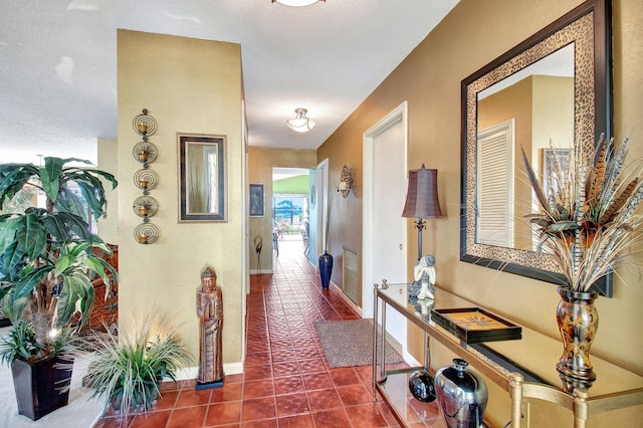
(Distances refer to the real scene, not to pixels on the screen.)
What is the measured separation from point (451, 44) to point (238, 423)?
287 centimetres

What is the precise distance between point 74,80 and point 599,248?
14.6 ft

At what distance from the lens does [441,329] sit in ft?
4.67

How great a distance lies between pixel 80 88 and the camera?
344 centimetres

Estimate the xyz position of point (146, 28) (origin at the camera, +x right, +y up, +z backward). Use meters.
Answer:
(-1.32, 1.39, -2.25)

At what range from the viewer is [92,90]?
3510 millimetres

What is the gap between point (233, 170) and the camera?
249 cm

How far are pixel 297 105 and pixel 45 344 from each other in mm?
3347

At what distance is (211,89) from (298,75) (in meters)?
1.00

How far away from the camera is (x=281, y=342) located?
3.08 m

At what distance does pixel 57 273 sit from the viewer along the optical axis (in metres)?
1.76

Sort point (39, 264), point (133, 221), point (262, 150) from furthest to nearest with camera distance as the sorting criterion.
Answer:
point (262, 150)
point (133, 221)
point (39, 264)

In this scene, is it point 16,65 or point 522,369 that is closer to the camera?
point 522,369

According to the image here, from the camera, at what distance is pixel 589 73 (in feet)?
3.81

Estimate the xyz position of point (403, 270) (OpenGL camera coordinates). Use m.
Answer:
(0.75, -0.52, -2.76)

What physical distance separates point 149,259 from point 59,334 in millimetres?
699

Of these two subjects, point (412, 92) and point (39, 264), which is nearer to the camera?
point (39, 264)

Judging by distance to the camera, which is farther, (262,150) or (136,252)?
(262,150)

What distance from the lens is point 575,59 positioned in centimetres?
122

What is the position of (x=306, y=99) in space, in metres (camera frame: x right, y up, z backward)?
(-0.18, 1.41, -3.71)

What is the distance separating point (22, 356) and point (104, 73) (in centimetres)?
263

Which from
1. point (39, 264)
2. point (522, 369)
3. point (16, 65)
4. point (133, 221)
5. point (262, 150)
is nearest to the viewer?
point (522, 369)

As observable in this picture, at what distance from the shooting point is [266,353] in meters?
2.85
